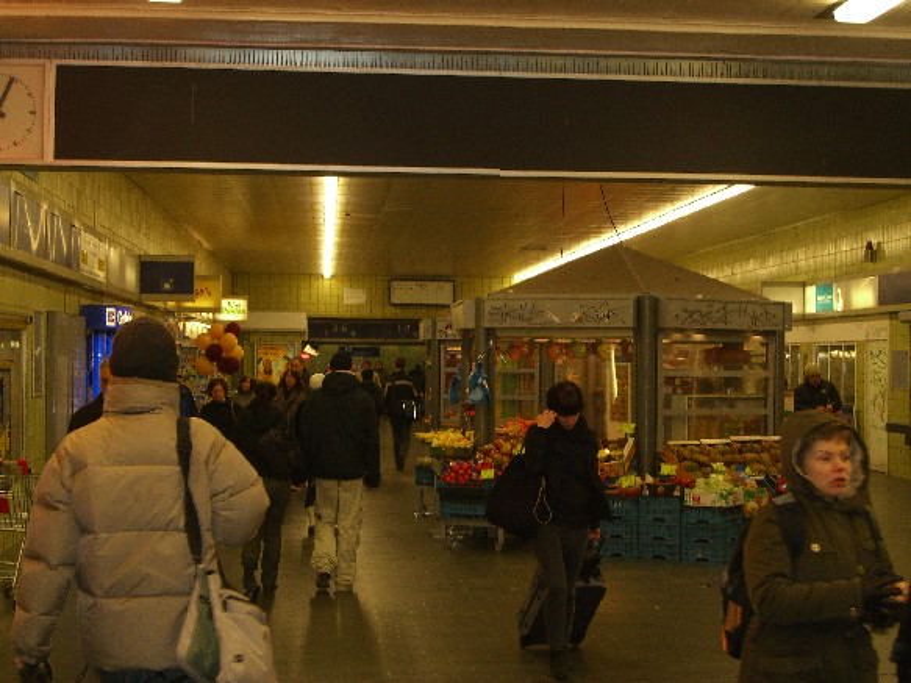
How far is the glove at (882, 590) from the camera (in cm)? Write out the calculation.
Edges: (864, 590), (906, 590)
Actual size: about 11.5 cm
Size in pixels = 906 - 864 = 42 px
Focal length: about 1790 px
Depth = focal length * actual size / size in pixels = 1790 * 11.5 / 42 = 490.1 cm
